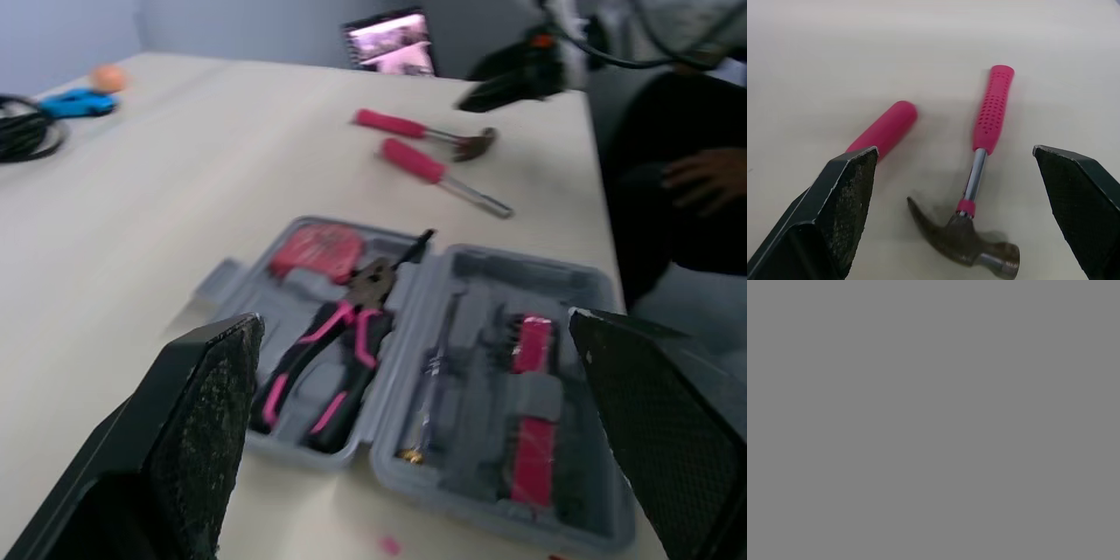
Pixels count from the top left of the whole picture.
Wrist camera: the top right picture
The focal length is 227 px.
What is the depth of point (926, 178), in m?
0.155
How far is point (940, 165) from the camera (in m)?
0.161
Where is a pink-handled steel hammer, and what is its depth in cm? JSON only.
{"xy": [985, 125], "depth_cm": 17.5}
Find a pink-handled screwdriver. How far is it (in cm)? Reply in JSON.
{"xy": [884, 131], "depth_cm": 16.2}
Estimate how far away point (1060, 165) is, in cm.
8.0
